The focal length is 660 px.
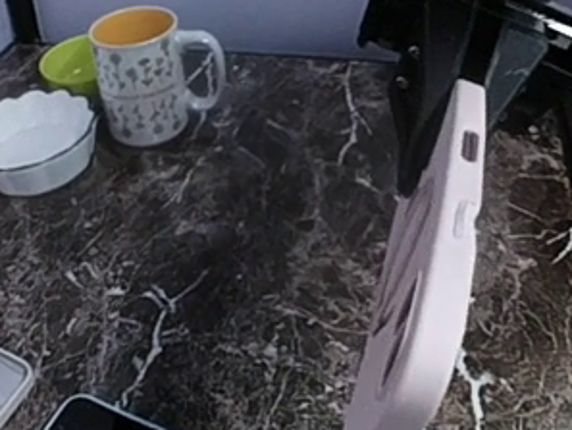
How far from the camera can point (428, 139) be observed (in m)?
0.247

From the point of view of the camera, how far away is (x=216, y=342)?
0.480 metres

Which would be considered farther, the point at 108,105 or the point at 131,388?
the point at 108,105

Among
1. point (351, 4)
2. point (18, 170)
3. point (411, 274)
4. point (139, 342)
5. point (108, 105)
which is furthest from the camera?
point (351, 4)

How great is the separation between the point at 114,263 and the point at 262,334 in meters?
0.147

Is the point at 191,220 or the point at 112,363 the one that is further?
the point at 191,220

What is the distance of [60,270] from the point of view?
1.755 ft

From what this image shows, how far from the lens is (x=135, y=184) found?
2.028 ft

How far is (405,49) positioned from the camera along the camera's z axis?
0.289 metres

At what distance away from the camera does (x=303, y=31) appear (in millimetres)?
845

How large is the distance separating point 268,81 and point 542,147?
0.313m

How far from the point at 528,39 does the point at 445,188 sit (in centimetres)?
9.5

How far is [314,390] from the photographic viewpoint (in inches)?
17.50

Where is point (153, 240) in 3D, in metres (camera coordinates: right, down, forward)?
(-0.114, 0.022, 0.560)

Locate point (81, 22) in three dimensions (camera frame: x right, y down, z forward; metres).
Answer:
(-0.305, -0.275, 0.914)

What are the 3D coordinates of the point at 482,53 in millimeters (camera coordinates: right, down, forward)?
(80, -65, 255)

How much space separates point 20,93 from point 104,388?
453 mm

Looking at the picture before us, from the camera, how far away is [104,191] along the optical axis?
608 millimetres

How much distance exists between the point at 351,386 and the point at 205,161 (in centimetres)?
28.4

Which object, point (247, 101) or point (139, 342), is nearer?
point (139, 342)

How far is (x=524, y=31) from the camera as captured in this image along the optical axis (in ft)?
0.830

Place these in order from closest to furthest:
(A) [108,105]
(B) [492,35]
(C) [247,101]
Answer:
(B) [492,35] < (A) [108,105] < (C) [247,101]

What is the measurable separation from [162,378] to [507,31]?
1.083 feet
